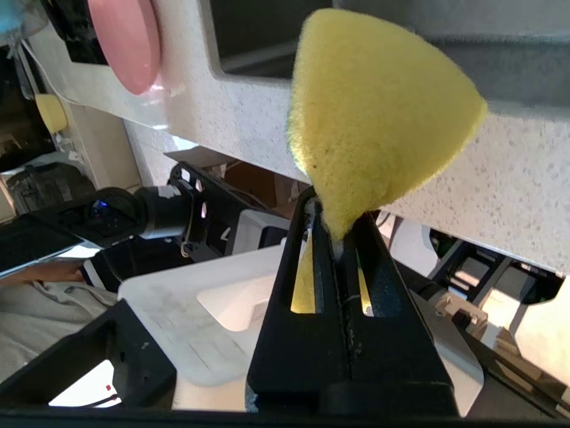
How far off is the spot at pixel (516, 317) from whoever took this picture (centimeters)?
It's about 99.3 centimeters away.
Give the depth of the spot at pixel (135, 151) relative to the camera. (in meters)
About 3.560 meters from the camera.
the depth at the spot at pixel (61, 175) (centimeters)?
The depth is 120.0 centimeters.
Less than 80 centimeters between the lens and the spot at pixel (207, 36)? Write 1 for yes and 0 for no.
1
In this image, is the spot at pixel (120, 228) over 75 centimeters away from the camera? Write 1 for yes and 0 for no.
0
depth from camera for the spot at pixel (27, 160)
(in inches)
Close to 49.2 inches.
